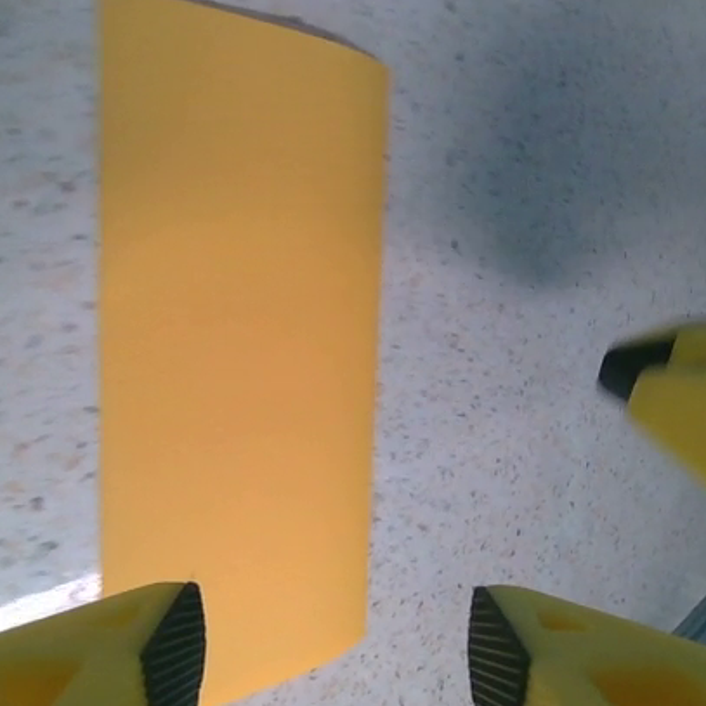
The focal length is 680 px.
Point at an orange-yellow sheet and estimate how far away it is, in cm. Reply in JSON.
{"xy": [247, 125], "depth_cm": 18.9}
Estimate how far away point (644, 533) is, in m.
0.428
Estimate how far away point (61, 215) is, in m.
0.158
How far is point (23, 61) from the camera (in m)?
0.148
